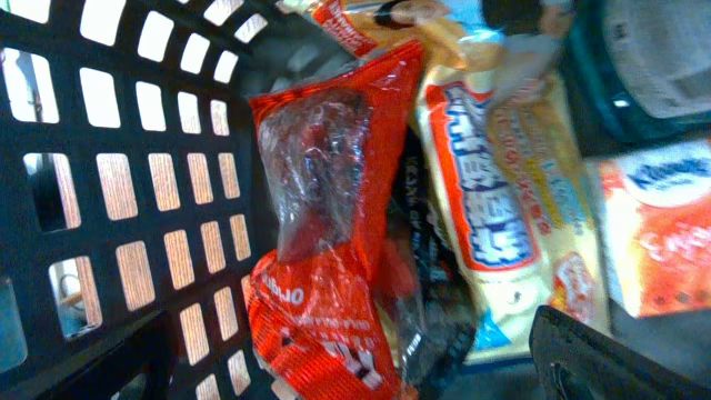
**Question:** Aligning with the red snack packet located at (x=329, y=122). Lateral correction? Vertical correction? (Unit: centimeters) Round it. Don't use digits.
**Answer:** left one centimetre; up four centimetres

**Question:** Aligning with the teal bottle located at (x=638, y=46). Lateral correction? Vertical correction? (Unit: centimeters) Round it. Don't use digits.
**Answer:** right nine centimetres; up seven centimetres

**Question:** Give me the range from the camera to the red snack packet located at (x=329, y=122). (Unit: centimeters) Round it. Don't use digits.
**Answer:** fourteen centimetres

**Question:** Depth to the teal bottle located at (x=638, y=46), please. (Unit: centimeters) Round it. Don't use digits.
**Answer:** twelve centimetres

